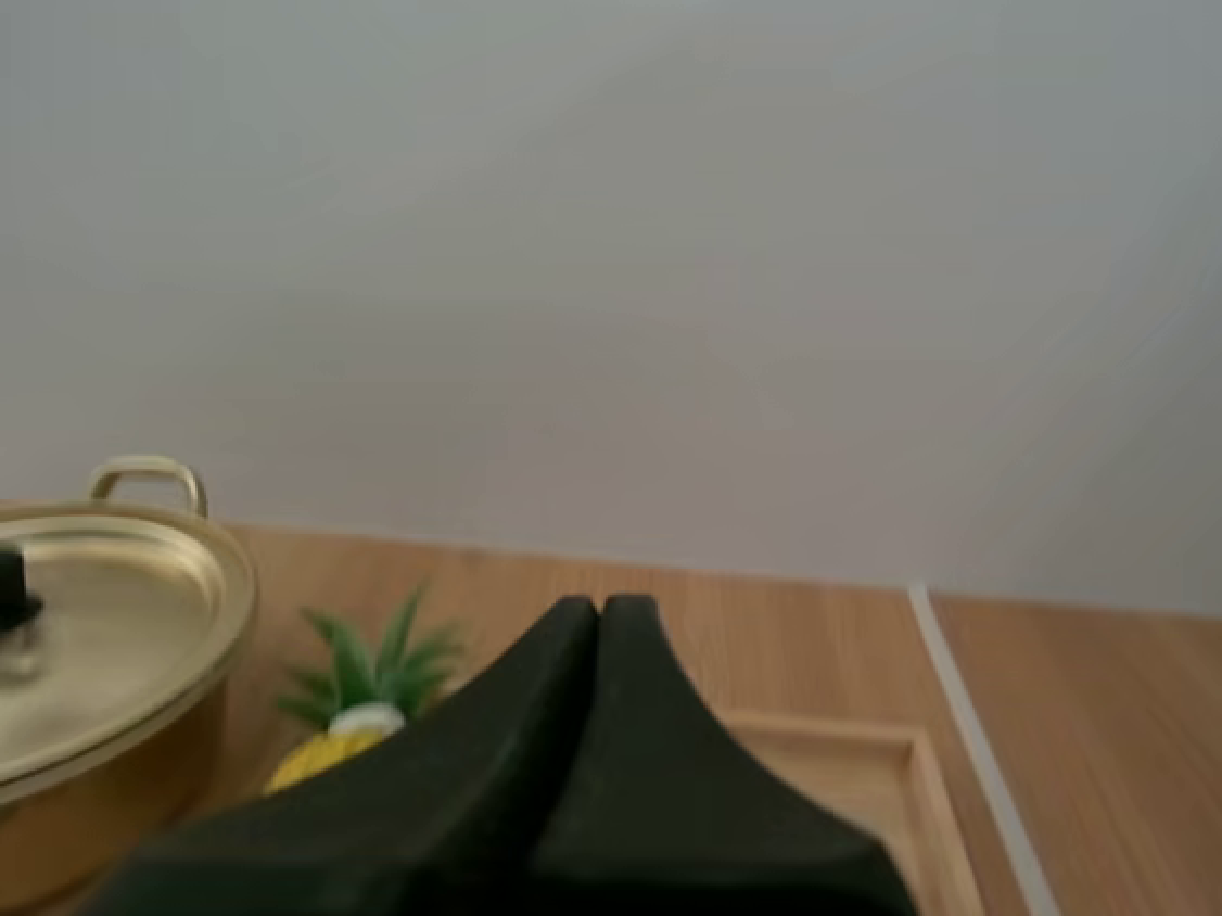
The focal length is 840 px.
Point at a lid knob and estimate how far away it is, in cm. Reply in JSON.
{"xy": [22, 606], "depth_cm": 30.1}
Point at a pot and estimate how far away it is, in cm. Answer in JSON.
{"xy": [126, 600], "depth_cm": 33.6}
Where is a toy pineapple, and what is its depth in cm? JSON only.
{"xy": [370, 697], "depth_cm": 31.5}
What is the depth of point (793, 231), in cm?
44.4
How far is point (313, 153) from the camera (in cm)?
43.2
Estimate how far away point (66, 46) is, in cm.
41.4
